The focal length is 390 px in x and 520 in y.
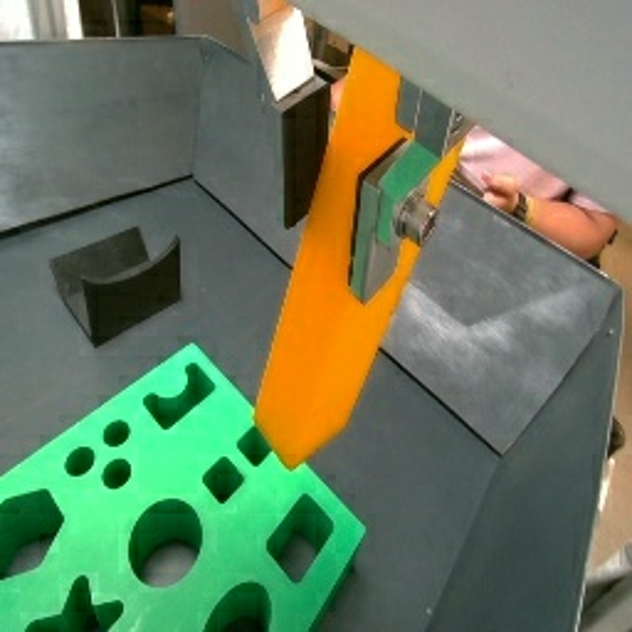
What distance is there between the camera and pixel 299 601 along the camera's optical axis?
28.3 cm

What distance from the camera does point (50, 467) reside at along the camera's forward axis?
0.308 m

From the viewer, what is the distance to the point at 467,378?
49.1cm

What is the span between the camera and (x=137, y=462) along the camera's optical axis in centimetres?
32.5

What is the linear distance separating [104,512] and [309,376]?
22.1 cm

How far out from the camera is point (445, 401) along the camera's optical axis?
49.5cm

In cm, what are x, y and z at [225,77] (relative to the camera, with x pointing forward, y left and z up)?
(77.6, 16.7, 36.5)

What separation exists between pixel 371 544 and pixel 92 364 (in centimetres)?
34.0

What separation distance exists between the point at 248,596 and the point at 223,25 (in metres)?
1.425

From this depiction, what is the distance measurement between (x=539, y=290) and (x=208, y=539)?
443mm

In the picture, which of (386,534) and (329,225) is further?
(386,534)

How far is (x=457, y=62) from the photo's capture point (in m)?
0.063

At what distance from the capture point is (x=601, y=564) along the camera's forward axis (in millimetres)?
330

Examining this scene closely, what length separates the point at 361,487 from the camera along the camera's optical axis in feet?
1.338

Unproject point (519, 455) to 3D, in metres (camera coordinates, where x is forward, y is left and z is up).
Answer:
(0.419, -0.231, -0.112)

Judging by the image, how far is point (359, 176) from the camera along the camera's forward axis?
125 mm

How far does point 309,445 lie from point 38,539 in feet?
0.891

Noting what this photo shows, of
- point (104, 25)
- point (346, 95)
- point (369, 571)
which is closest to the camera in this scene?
point (346, 95)

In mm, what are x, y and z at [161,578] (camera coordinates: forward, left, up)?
(320, 123, -163)

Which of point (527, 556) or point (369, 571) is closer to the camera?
point (527, 556)

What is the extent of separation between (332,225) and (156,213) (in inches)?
22.90

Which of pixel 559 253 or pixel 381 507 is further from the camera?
pixel 559 253

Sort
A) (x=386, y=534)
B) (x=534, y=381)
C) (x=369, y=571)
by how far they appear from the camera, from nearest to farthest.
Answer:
(x=369, y=571)
(x=386, y=534)
(x=534, y=381)
